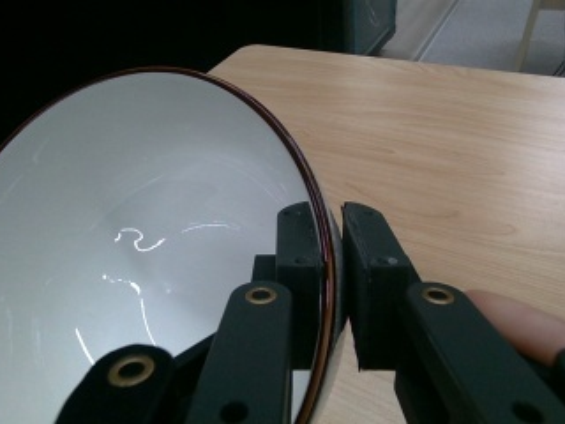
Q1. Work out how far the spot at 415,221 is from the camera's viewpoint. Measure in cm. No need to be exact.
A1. 31 centimeters or so.

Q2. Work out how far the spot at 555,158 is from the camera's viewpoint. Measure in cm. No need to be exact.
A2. 33 centimeters or so.

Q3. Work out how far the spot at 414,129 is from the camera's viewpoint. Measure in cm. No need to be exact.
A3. 39 centimeters or so.

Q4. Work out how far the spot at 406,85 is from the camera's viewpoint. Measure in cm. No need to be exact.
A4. 46 centimeters or so.

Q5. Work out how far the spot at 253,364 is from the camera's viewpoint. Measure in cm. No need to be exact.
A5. 5 centimeters or so.

